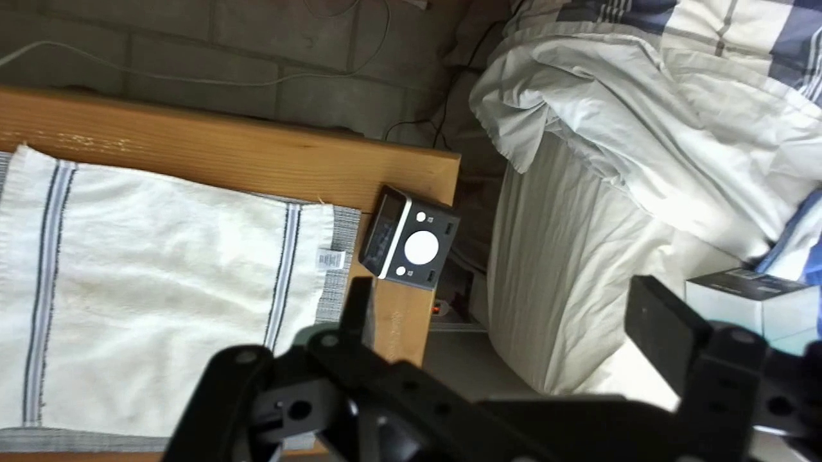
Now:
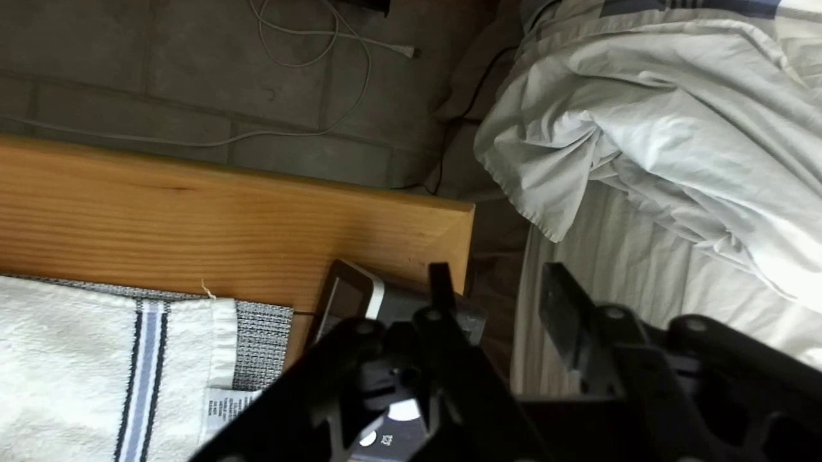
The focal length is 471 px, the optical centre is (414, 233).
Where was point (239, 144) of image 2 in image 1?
[285, 83]
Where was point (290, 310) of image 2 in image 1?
[359, 211]
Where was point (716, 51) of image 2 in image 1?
[621, 56]
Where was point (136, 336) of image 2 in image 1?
[286, 221]
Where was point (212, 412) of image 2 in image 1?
[321, 261]
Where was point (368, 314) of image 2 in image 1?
[403, 215]
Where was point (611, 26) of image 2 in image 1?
[561, 30]
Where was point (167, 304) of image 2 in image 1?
[300, 206]
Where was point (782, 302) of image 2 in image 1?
[647, 217]
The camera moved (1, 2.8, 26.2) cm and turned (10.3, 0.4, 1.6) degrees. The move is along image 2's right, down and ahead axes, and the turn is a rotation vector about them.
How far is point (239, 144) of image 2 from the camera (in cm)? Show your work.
In image 1: (285, 83)
Lens distortion: small
Corrected for the turn = (285, 83) rotated by (-10.3, -0.4, -1.6) degrees = (284, 175)
Parallax in x = 284 - 239 = 45 px
Pixels from centre = 284 - 414 = -130 px
Depth = (focal length * move right - pixels from centre * move ahead) / parallax = (471 * 1 - (-130) * 26.2) / 45 = (471 - (-3406)) / 45 = 3877 / 45 = 86.2 cm
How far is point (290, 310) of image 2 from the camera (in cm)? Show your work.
In image 1: (359, 211)
Lens distortion: small
Corrected for the turn = (359, 211) rotated by (-10.3, -0.4, -1.6) degrees = (356, 298)
Parallax in x = 356 - 290 = 66 px
Pixels from centre = 356 - 414 = -58 px
Depth = (focal length * move right - pixels from centre * move ahead) / parallax = (471 * 1 - (-58) * 26.2) / 66 = (471 - (-1519.6)) / 66 = 1990.6 / 66 = 30.2 cm
